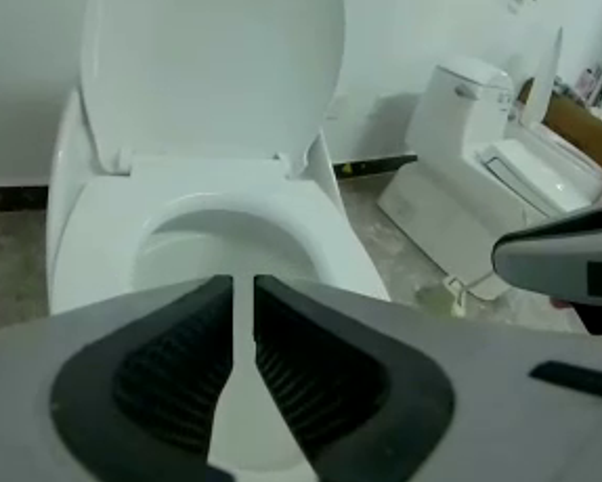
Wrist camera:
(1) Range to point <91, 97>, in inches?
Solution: ~11.8 in
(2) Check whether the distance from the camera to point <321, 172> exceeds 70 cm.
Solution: no
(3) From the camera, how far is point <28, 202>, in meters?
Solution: ~0.667 m
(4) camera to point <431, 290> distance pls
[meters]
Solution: ~1.024 m
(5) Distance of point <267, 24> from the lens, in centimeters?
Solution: ~35.2 cm
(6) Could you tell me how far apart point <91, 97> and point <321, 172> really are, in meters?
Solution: ~0.354 m
